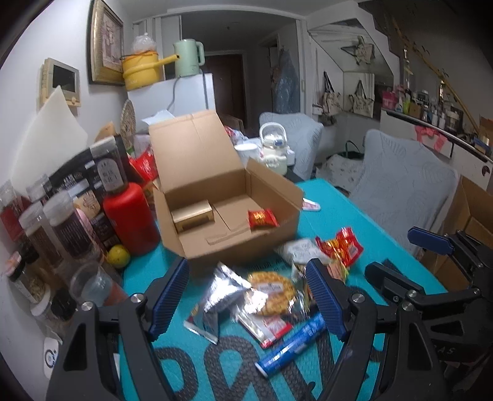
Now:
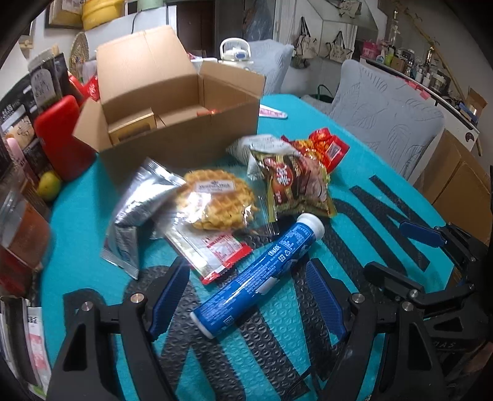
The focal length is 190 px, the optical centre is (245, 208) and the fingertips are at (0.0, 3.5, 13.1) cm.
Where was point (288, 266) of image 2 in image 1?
[314, 337]
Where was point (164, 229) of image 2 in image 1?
[237, 315]
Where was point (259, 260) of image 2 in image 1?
[296, 334]
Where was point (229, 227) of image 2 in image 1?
[279, 314]
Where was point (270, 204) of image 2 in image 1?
[305, 299]
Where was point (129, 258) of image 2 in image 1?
[212, 331]
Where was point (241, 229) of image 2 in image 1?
[286, 314]
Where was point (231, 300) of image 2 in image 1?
[278, 356]
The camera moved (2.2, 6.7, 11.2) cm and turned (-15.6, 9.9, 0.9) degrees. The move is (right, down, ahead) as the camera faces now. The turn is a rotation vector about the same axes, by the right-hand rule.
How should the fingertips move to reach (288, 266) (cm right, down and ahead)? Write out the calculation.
Match in image 1: (314, 337)
Lens distortion: too large to triangulate
Estimated depth ≈ 15.7 cm
Right of the camera ≈ 3.7 cm
Down from the camera ≈ 5.0 cm
Offset = (right, down, depth) − fingertips = (3.7, 5.0, 15.7) − (0.0, 3.5, 13.1) = (3.7, 1.5, 2.6) cm
Would the fingertips close on that exact spot? no
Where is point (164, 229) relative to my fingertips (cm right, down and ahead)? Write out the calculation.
Match in image 1: (237, 315)
Lens distortion: too large to triangulate
Estimated depth ≈ 17.6 cm
Right of the camera ≈ -8.1 cm
Down from the camera ≈ 2.0 cm
Offset = (right, down, depth) − fingertips = (-8.1, 2.0, 17.6) − (0.0, 3.5, 13.1) = (-8.1, -1.5, 4.5) cm
Would the fingertips close on that exact spot? no
